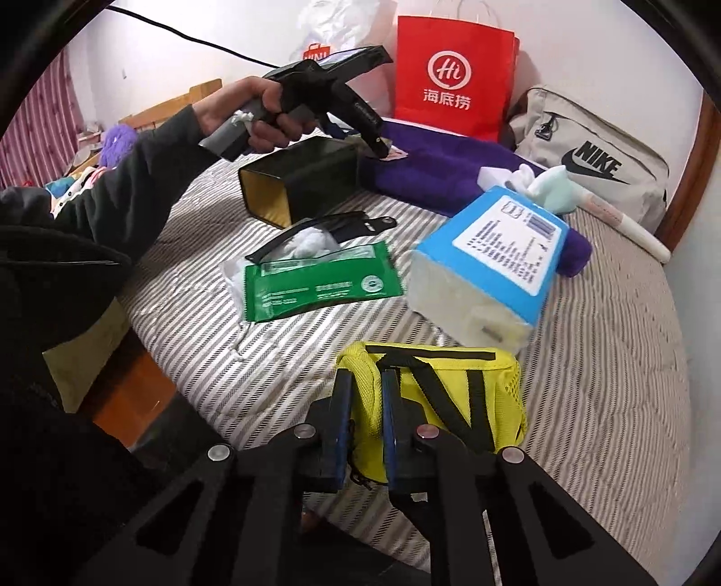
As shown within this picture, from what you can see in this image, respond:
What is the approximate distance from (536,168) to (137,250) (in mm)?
560

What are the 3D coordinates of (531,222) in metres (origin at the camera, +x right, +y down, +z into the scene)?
(0.138, -0.071, 0.196)

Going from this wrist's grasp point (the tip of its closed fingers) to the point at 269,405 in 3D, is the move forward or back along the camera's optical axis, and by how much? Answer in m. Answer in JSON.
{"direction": "forward", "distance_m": 0.034}

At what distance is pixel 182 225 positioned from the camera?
0.287m

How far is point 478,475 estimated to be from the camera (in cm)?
6.3

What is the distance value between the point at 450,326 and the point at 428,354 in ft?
0.203

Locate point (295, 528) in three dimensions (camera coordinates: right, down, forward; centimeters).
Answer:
(-1.6, 5.0, 4.7)

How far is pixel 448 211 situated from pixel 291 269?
0.185 m

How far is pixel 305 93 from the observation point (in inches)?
8.55

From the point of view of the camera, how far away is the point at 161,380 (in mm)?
789

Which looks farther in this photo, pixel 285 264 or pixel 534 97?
pixel 534 97

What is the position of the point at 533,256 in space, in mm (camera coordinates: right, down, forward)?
(117, -35, 167)

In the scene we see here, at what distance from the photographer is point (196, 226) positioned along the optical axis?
28.3 centimetres

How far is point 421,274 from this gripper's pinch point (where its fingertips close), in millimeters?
82

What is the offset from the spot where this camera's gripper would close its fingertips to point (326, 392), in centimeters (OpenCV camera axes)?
(-2.6, 1.8, 4.1)

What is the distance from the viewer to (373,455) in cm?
9.9

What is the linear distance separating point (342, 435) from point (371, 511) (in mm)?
90

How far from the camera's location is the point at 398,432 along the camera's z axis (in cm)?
7.9

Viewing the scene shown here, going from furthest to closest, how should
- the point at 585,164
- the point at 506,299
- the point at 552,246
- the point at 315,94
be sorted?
the point at 585,164 → the point at 315,94 → the point at 552,246 → the point at 506,299

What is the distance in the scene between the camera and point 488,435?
0.343 ft

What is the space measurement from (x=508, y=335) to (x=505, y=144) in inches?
19.71

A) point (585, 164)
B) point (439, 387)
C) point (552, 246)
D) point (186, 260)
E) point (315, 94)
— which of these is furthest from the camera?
point (585, 164)

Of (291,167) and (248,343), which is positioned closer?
(248,343)

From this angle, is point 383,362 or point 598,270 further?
point 598,270

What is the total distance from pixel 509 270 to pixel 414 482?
0.459ft

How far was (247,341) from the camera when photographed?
0.626 ft

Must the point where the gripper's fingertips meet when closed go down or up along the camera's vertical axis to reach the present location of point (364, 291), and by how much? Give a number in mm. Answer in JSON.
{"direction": "up", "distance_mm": 49}
